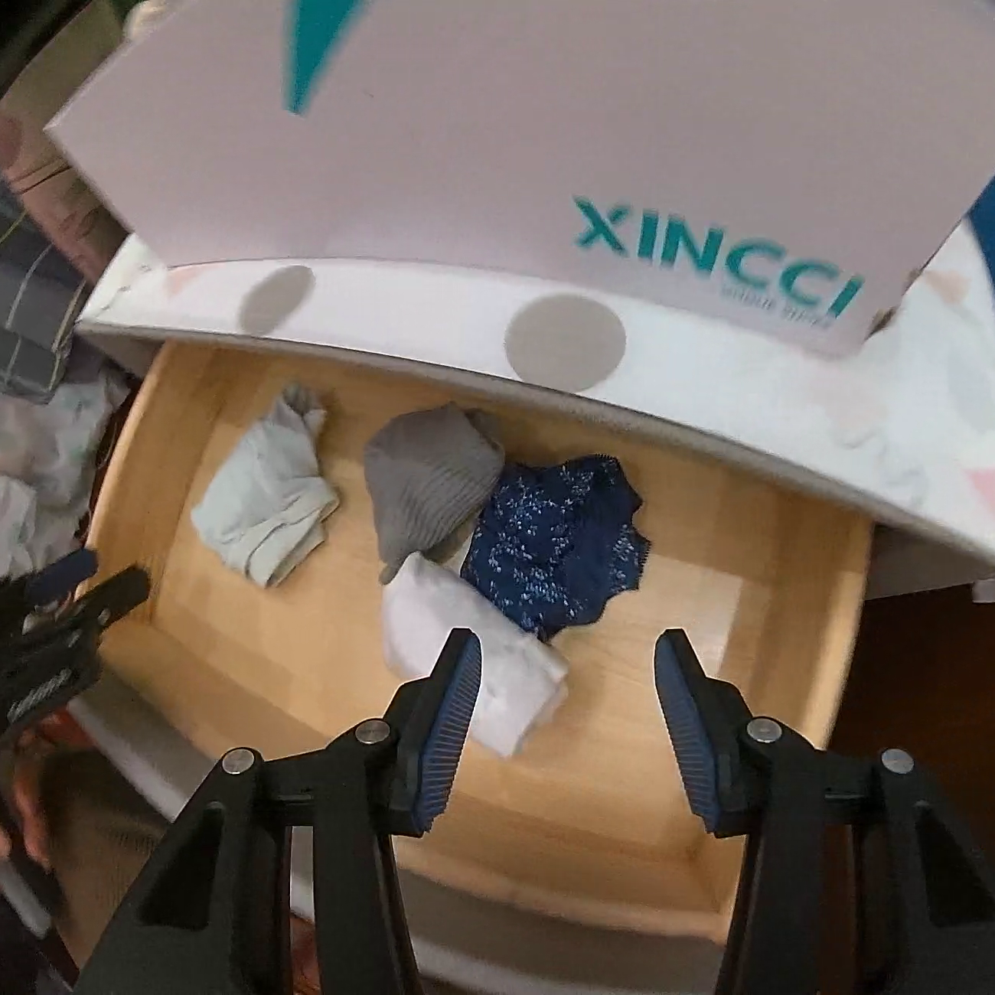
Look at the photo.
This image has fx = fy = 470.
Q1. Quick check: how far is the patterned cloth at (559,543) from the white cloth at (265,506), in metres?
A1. 0.171

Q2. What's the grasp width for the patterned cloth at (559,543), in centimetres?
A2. 8.4

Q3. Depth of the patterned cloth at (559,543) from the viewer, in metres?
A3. 0.222

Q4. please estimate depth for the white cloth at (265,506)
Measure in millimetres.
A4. 235

